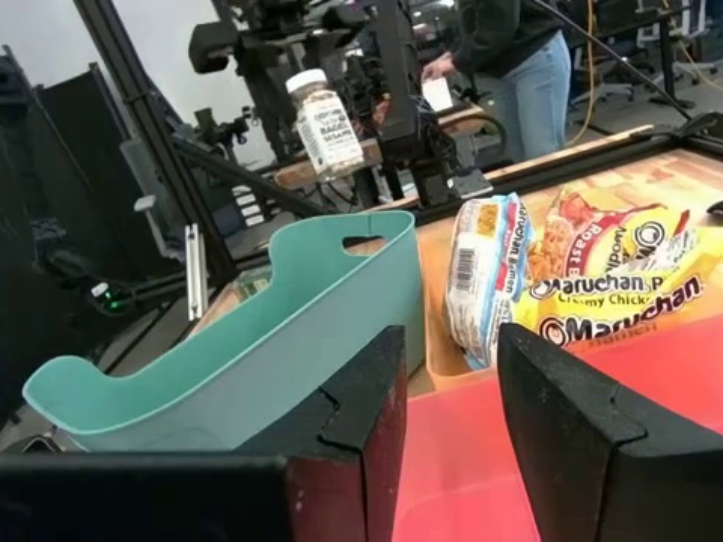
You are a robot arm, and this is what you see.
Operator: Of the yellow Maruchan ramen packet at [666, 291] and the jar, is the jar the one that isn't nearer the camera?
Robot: yes
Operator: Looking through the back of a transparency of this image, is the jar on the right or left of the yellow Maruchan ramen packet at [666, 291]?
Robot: right
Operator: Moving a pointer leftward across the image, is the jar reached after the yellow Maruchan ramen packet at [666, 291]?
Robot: yes
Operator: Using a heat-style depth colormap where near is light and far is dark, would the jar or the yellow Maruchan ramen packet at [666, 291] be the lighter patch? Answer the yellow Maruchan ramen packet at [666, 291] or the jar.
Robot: the yellow Maruchan ramen packet
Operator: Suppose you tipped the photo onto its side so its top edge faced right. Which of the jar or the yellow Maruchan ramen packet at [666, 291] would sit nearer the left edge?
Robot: the yellow Maruchan ramen packet
